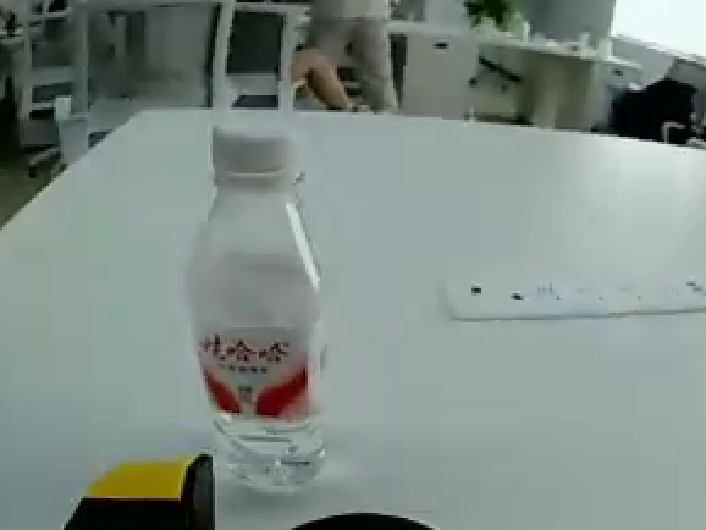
Q1. Guess how far the spot at pixel [553, 101] is from the lens. Reply in plain English.
A1. Looks like 10.6 feet.

Q2. What's the camera depth reading for the spot at pixel [646, 18]? Reply in plain English.
A2. Depth: 10.7 feet.

Q3. I need to know if the spot at pixel [243, 86] is closer than 7.9 feet to the camera.
A3. yes

Q4. Estimate how far from the lens the spot at pixel [663, 137] is. Reply in plain English.
A4. It's 6.7 feet away.

Q5. how far is it the spot at pixel [560, 172] to the spot at pixel [646, 18]
Reply in plain English.
A5. Just about 12.1 feet.

Q6. Say whether the spot at pixel [560, 172] is located less than 1 foot from the camera that shot this.
A6. no

Q7. Estimate how far from the lens the spot at pixel [50, 98] is. Reply in plain English.
A7. The camera is 7.9 feet from the spot at pixel [50, 98].

Q8. For the log: distance between the spot at pixel [553, 101] and the spot at pixel [448, 431]? Reply in plain English.
A8. About 11.3 feet, straight-line.

